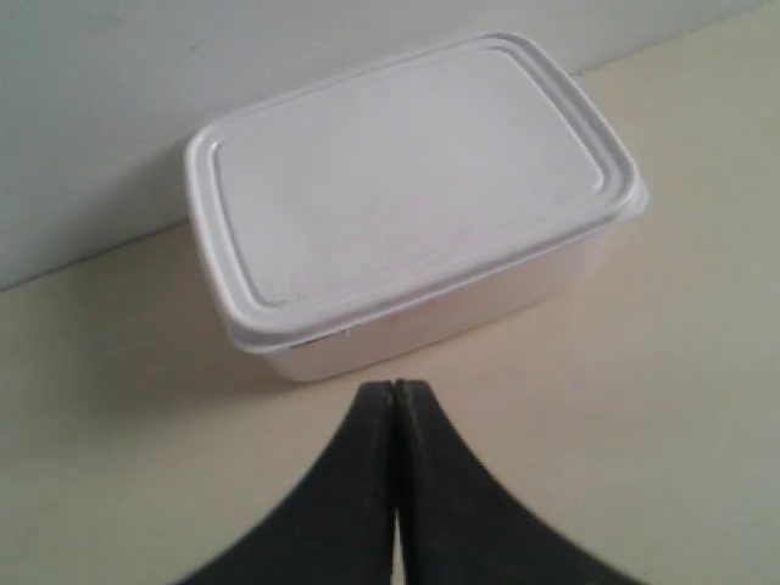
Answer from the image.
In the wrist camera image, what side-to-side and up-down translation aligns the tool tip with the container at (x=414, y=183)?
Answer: right 10 mm; up 15 mm
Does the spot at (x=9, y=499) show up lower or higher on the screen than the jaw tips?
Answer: lower
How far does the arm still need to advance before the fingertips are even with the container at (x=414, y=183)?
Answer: 151 mm
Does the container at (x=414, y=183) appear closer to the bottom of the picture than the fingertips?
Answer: no
